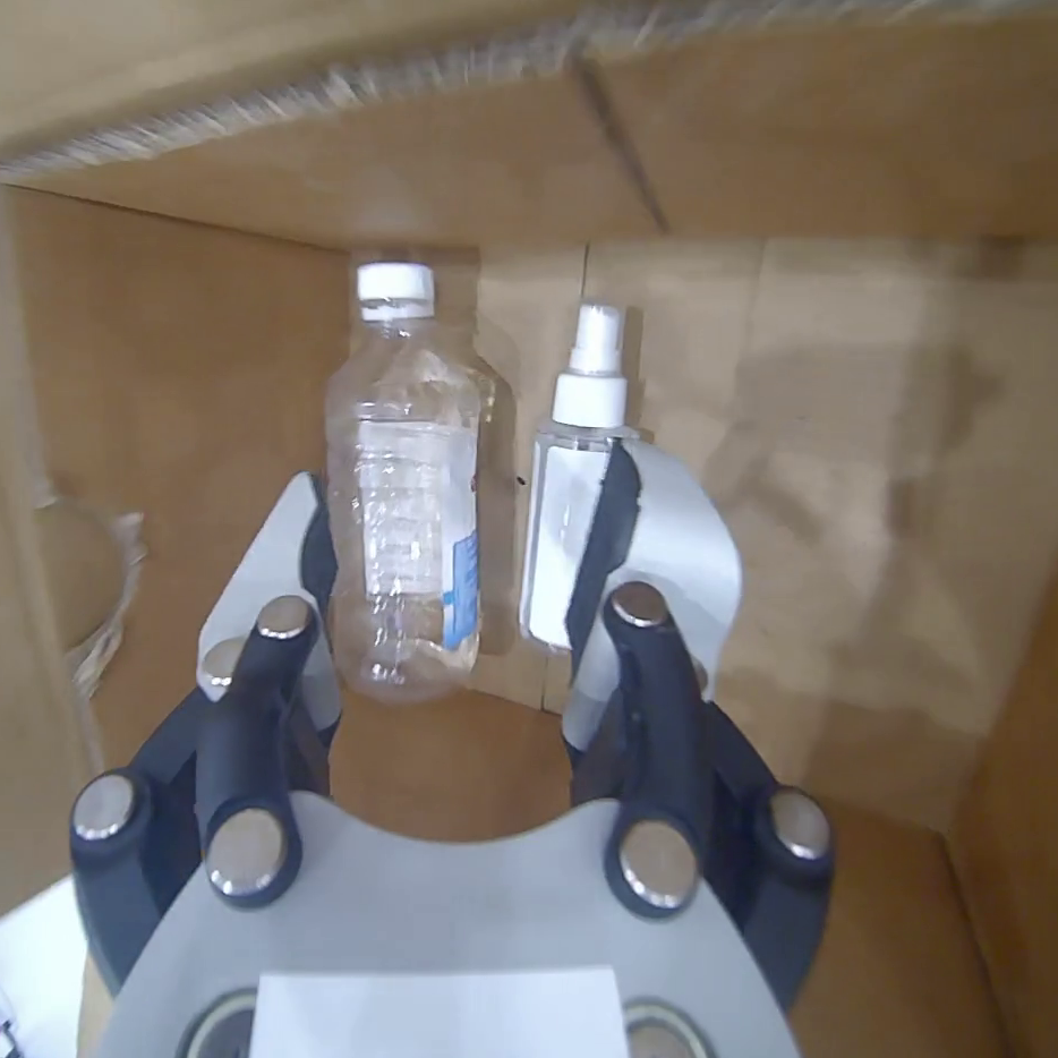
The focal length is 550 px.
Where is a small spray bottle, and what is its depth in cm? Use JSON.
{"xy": [589, 407], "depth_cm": 20.0}
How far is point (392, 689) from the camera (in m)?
0.233
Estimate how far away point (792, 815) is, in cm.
6.7
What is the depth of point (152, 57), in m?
0.087
